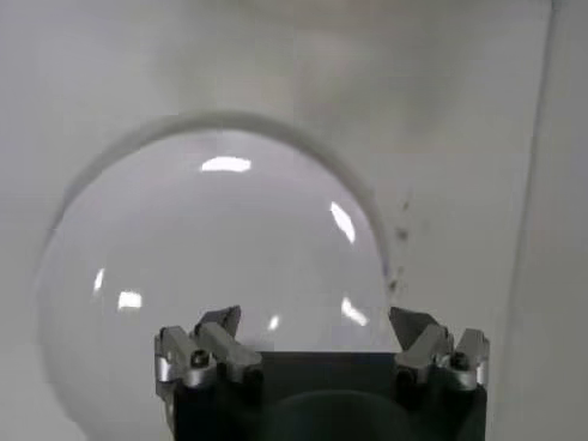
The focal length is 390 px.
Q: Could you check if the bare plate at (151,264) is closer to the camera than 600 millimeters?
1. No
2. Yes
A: 2
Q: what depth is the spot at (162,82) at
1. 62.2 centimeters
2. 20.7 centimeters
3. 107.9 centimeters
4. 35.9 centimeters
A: 4
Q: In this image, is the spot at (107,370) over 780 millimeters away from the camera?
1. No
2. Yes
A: 1
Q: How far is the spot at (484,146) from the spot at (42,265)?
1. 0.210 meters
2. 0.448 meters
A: 2
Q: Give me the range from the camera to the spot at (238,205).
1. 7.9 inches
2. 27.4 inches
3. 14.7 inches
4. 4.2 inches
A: 3
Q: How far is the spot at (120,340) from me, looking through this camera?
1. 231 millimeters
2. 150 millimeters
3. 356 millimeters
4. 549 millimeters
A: 3
